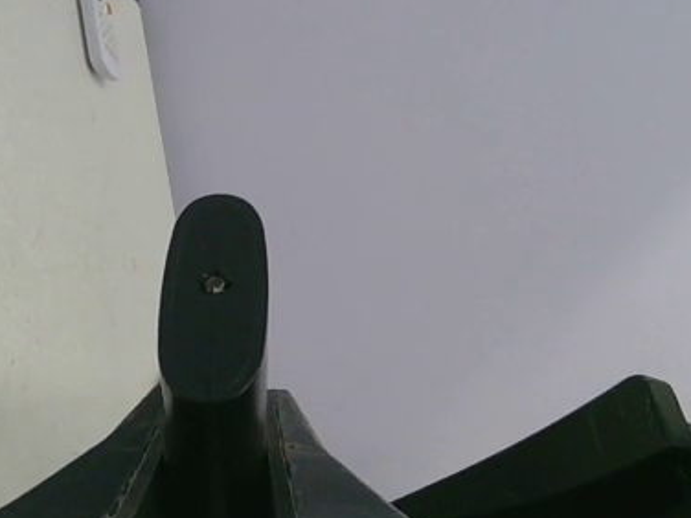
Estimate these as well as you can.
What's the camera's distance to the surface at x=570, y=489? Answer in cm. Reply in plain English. Roughly 18.4cm.
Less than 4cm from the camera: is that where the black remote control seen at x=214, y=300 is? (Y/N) N.
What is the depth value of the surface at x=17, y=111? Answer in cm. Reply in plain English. Close to 49.2cm.
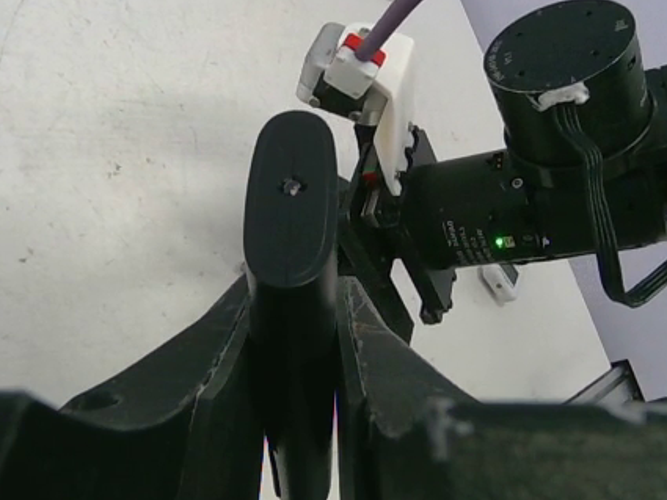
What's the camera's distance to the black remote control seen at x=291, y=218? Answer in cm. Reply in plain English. Roughly 9.2cm.
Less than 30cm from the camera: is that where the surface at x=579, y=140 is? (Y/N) Y.
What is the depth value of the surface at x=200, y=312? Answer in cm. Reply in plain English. Close to 37.9cm.
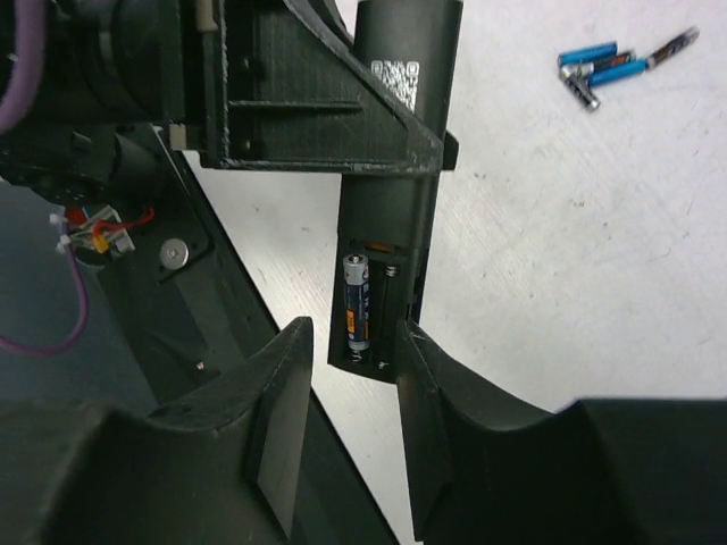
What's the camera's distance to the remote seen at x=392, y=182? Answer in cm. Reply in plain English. Roughly 17.1cm.
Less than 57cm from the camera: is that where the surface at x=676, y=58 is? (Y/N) Y.
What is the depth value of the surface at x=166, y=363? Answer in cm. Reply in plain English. Close to 41.4cm.
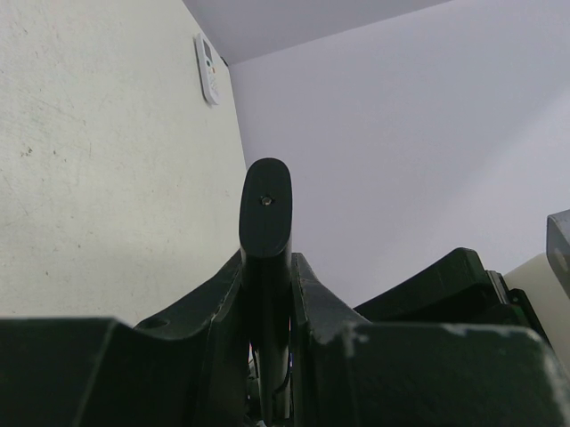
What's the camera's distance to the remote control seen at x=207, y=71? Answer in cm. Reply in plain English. Roughly 68.9cm.
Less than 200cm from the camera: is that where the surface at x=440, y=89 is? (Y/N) Y.
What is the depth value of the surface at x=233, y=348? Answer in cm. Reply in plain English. Close to 8.6cm.
